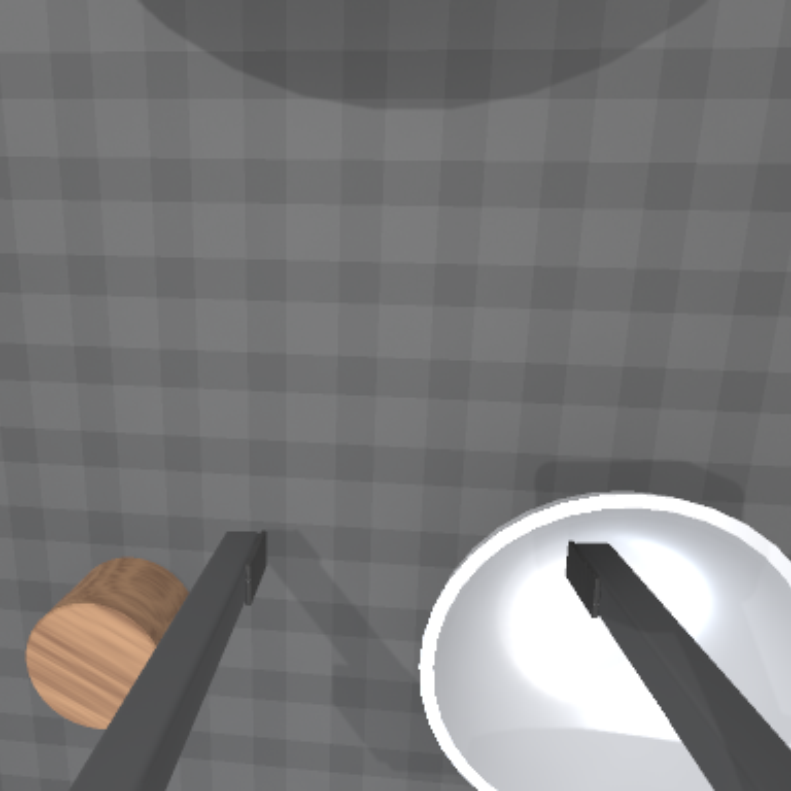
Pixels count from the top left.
1. What is the lateral distance, with direction, from the gripper tips to the cylinder near x=101, y=637, in inches? Round it. Answer in a sentence.
With respect to the gripper tips, the lateral displacement of the cylinder near x=101, y=637 is 3 in left.
2. Determine the left-right offset of the point at x=643, y=563 from the fingertips. [inches] Round it. Answer in a sentence.
The off-center distance of the point at x=643, y=563 from the gripper centerline is 2 in right.
3. If you want to line up with the bowl near x=567, y=678, is it a left or a right move? Tell me briefly.
The bowl near x=567, y=678 is positioned to the gripper's right.
4. Is the point at x=365, y=452 less than 0.55 in from the gripper's fingertips?
No.
